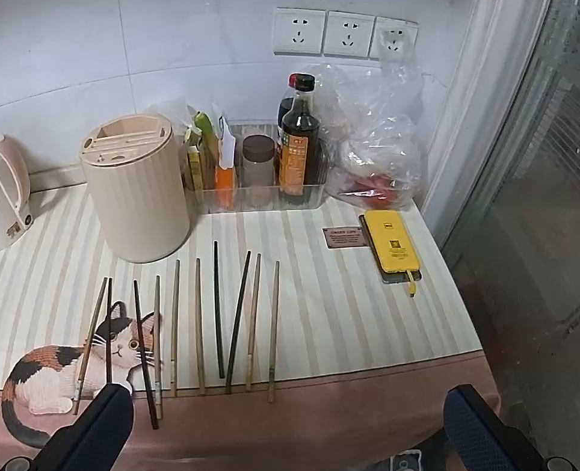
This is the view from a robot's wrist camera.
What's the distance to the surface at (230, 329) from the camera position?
Roughly 551 mm.
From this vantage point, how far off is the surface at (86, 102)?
Roughly 651 mm.
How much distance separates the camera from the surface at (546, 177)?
Roughly 521 mm.
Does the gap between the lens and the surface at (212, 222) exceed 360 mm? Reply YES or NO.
YES.
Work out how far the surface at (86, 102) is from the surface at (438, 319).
Roughly 792 mm.
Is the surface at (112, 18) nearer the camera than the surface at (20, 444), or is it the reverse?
The surface at (20, 444).
